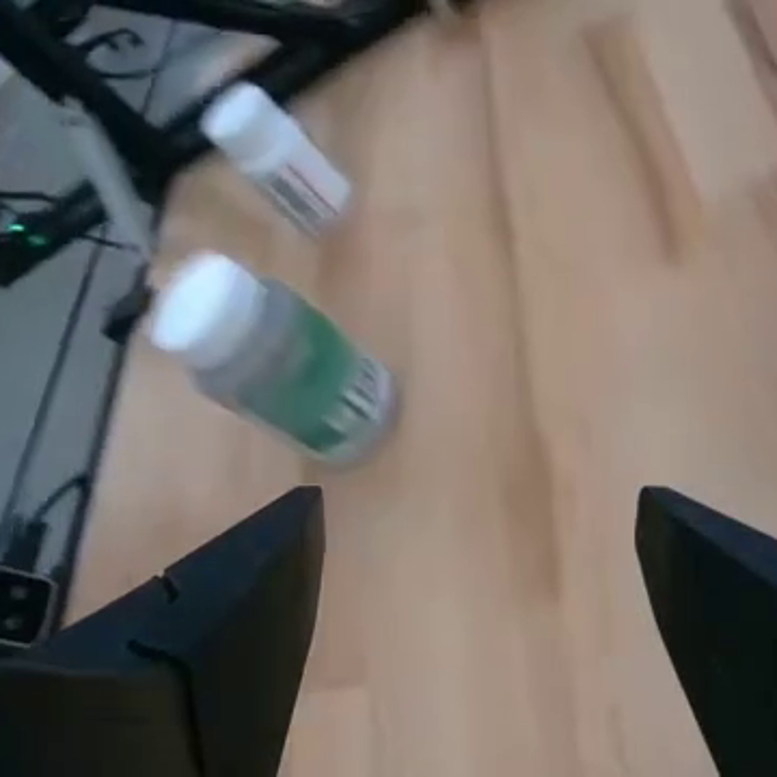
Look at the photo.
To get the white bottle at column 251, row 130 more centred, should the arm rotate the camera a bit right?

no

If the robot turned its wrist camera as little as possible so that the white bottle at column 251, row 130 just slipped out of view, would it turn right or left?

right

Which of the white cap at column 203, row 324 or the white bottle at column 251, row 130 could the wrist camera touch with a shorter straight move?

the white cap

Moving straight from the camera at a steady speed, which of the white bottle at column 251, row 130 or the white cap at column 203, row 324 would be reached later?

the white bottle

